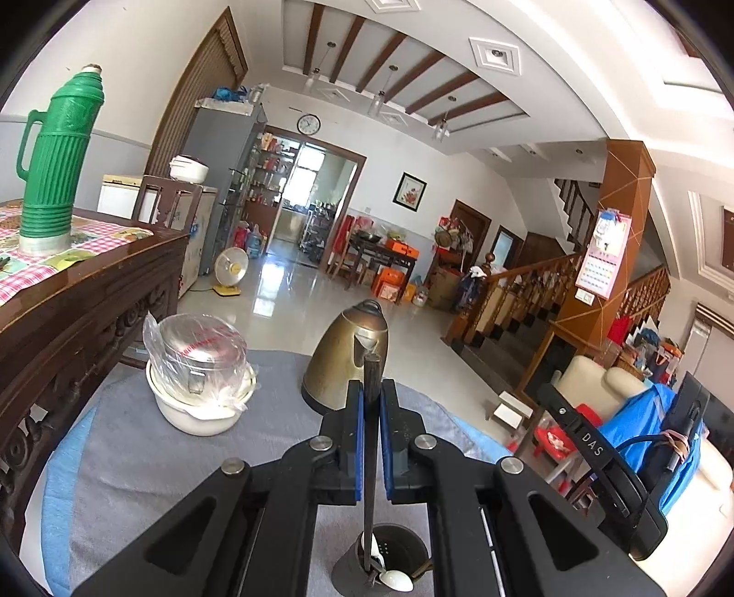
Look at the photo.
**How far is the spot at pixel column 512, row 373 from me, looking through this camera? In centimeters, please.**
The spot at pixel column 512, row 373 is at a depth of 247.5cm.

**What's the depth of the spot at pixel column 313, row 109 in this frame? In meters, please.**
The distance between the lens and the spot at pixel column 313, row 109 is 3.473m.

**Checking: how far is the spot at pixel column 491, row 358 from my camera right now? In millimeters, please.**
The distance from the camera to the spot at pixel column 491, row 358 is 2819mm.

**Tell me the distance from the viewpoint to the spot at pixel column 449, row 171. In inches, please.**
The range from the camera to the spot at pixel column 449, row 171 is 172.8in.

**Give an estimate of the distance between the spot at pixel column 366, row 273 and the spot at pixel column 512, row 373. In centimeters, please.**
The Euclidean distance from the spot at pixel column 366, row 273 to the spot at pixel column 512, row 373 measures 273.7cm.

